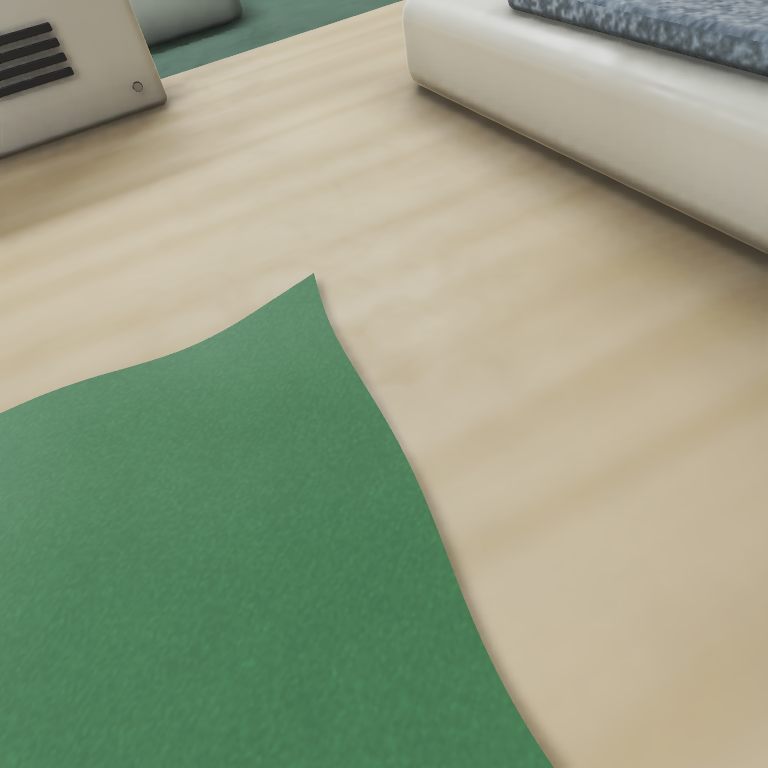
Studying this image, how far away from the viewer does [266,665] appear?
0.526 ft

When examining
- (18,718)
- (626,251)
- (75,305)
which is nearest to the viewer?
(18,718)

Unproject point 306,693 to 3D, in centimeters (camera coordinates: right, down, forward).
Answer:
(-2.0, 8.0, 15.4)

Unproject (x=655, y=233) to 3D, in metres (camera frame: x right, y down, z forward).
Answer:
(0.125, -0.069, 0.273)

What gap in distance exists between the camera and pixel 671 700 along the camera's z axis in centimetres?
14.4

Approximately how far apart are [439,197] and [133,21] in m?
0.308

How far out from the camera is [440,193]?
327 mm

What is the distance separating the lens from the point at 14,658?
0.173 metres

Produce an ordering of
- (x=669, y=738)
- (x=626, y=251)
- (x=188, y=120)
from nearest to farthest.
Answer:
(x=669, y=738) < (x=626, y=251) < (x=188, y=120)

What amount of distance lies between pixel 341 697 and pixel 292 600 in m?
0.031

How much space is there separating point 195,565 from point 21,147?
17.03 inches

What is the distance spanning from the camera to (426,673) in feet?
0.504

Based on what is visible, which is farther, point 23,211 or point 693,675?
point 23,211

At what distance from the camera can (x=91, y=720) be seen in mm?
158

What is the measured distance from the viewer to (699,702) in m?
0.142

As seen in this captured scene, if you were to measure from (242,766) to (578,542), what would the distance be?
10.7 centimetres

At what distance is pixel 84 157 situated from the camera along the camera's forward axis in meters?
0.442

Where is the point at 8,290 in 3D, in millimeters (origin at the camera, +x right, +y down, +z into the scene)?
(-206, -51, 325)

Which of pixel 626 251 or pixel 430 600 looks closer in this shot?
pixel 430 600

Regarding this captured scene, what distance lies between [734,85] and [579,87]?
0.075m

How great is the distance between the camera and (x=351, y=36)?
0.550 meters

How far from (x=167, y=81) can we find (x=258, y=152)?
0.702 feet

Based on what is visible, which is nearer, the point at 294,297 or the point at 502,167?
the point at 294,297
